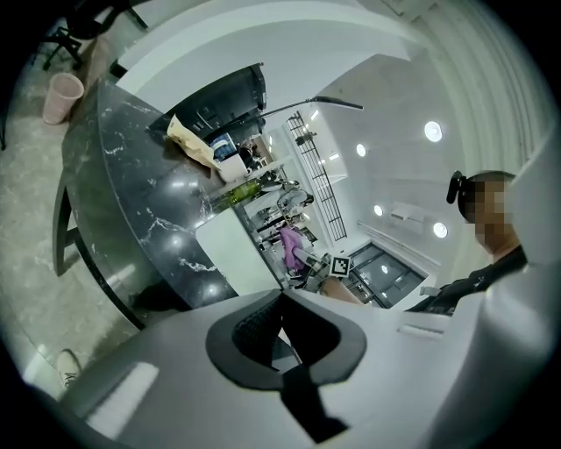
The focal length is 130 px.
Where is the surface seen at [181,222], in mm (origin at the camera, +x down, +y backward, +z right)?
(-4, -167, -141)

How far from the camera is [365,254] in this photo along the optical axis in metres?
5.406

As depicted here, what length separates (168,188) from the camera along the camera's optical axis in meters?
0.163

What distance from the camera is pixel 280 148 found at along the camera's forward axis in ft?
16.629

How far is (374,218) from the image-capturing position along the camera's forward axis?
5555mm

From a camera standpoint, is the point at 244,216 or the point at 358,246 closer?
the point at 244,216

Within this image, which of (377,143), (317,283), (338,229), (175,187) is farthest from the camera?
(338,229)

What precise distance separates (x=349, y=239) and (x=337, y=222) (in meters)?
1.105

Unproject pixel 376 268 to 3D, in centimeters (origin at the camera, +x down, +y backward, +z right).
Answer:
(178.4, -453.8, 398.8)

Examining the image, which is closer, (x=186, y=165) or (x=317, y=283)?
(x=186, y=165)

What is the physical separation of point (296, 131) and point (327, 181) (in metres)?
2.642

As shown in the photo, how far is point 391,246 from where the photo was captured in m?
4.518

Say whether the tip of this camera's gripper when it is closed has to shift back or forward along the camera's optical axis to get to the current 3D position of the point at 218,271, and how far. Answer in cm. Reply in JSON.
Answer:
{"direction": "forward", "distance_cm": 9.6}

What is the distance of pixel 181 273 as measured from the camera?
5.13 inches

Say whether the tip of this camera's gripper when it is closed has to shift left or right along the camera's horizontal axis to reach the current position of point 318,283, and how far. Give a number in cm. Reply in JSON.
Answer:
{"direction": "right", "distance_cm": 12.1}

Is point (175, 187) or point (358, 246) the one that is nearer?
point (175, 187)

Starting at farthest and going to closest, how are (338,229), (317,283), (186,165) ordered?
(338,229) → (317,283) → (186,165)

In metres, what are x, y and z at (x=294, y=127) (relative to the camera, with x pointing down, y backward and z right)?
(-4.230, -4.979, 0.682)

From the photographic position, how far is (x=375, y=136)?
3390mm

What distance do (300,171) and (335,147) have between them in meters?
1.990

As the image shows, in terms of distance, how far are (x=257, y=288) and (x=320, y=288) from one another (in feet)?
0.684

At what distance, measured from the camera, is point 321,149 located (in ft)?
17.406

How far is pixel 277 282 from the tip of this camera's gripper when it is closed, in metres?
0.514

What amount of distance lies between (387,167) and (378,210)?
6.693 ft

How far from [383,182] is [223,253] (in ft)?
19.619

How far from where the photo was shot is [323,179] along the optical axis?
5.813 meters

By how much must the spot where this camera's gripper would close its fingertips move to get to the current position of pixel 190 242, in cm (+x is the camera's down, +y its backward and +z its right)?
(-2.8, -6.1, -13.4)
